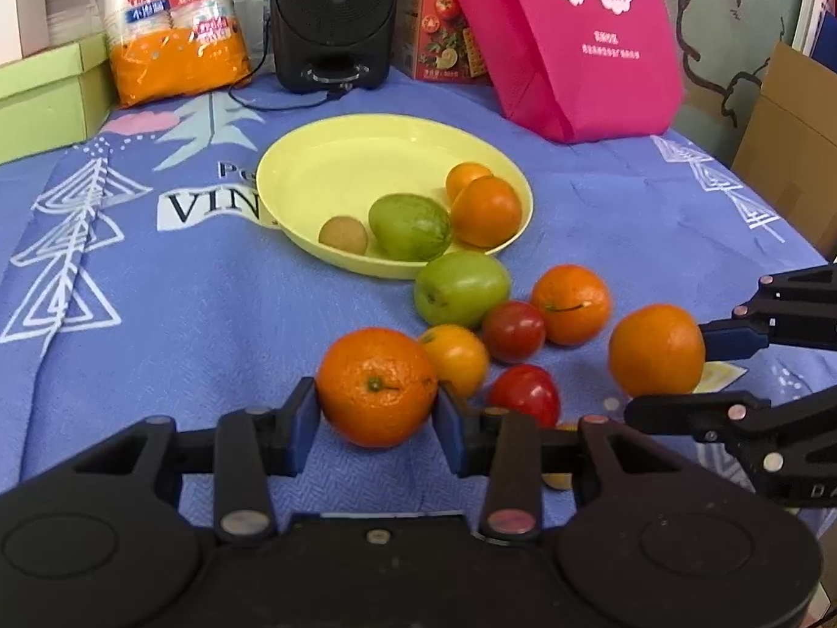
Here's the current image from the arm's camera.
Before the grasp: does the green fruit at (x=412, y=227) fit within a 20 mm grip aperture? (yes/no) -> No.
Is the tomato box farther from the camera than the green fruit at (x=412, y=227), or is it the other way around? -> The tomato box.
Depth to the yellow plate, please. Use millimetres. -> Approx. 322 mm.
